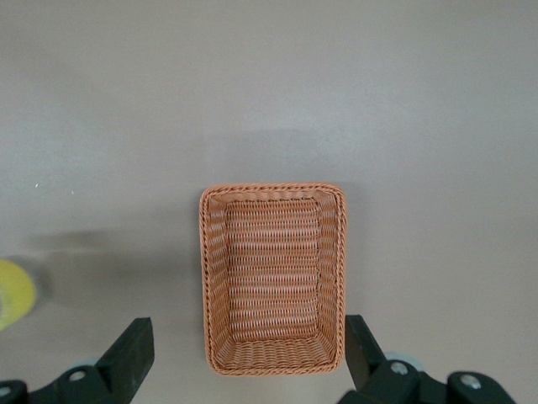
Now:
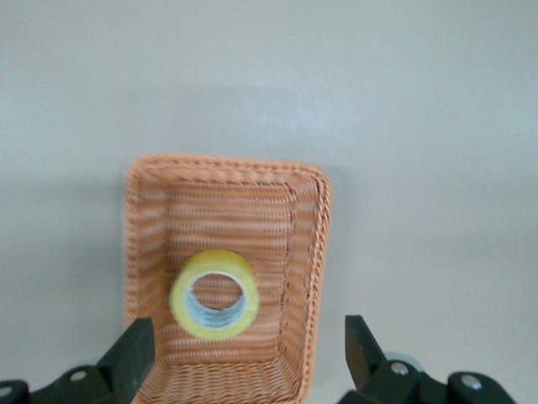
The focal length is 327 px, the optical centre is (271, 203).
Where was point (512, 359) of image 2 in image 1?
[519, 331]
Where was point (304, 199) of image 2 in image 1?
[327, 209]
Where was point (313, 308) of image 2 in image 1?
[340, 290]
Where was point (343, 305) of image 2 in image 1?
[365, 288]
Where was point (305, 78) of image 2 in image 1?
[320, 119]
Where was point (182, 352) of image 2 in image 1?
[245, 331]
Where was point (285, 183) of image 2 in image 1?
[311, 197]
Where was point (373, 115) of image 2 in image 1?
[375, 141]
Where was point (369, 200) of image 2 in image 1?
[379, 205]
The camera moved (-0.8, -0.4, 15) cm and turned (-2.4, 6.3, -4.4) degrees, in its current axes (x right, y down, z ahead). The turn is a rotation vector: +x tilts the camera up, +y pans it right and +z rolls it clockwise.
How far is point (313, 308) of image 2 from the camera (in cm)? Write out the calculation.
In image 1: (340, 290)
Lens distortion: small
Without the rotation = (340, 290) rotated by (2.4, -6.3, 4.4) degrees = (297, 278)
Shift in y = 278 - 308 = -30 px
Pixels from centre = 278 - 203 = 75 px
Depth = (focal length · move down - pixels from centre · move ahead) / shift = (327 · (-0.4) - 75 · 15) / (-30) = (-130.8 - 1125) / (-30) = -1255.8 / (-30) = 41.9 cm
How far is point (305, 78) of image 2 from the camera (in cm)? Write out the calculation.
In image 1: (320, 119)
Lens distortion: small
Without the rotation = (320, 119) rotated by (2.4, -6.3, 4.4) degrees = (291, 108)
Shift in y = 108 - 78 = 30 px
Pixels from centre = 108 - 203 = -95 px
Depth = (focal length · move down - pixels from centre · move ahead) / shift = (327 · (-0.4) - (-95) · 15) / 30 = (-130.8 - (-1425)) / 30 = 1294.2 / 30 = 43.1 cm
